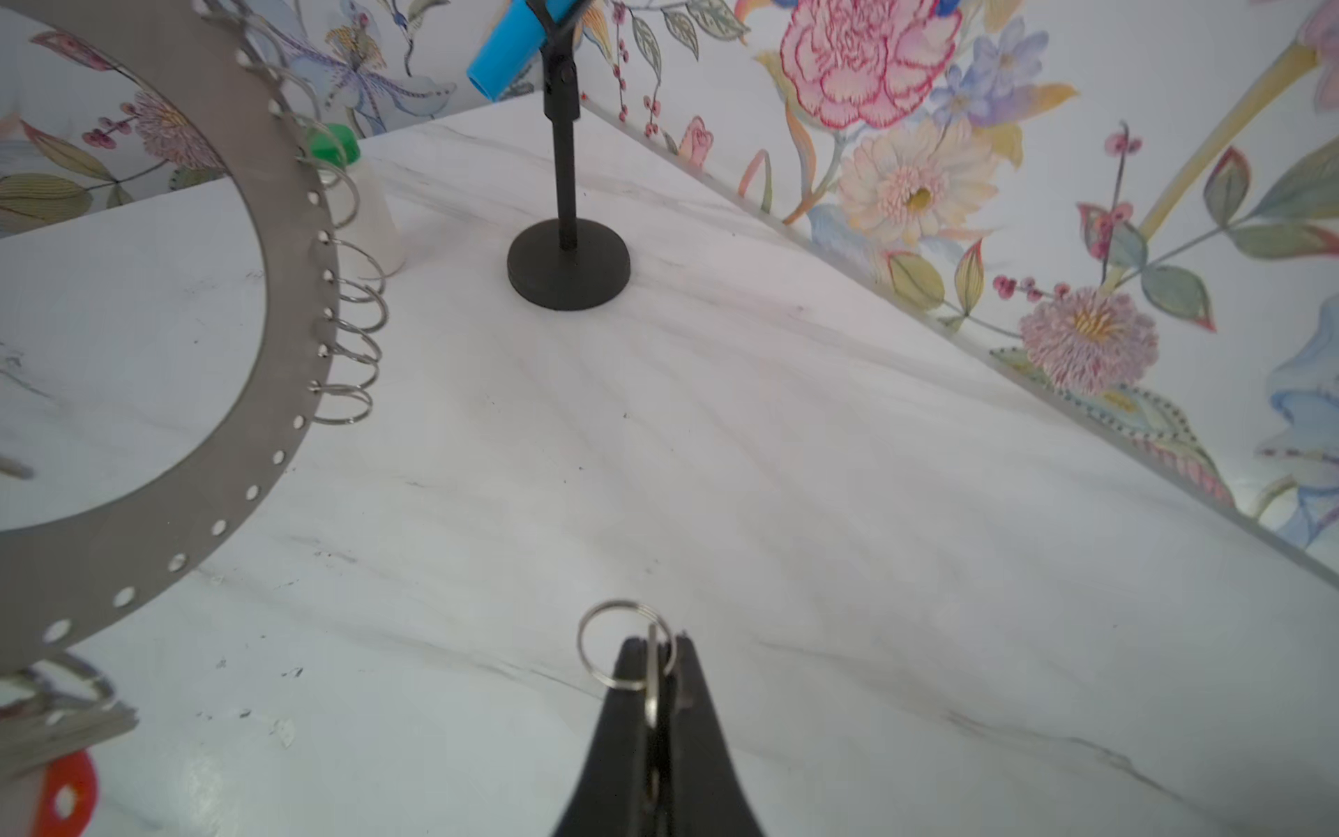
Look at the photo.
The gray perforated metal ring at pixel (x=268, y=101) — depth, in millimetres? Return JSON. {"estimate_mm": 118}
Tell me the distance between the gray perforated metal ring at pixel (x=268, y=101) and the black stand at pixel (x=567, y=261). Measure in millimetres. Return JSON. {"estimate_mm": 314}
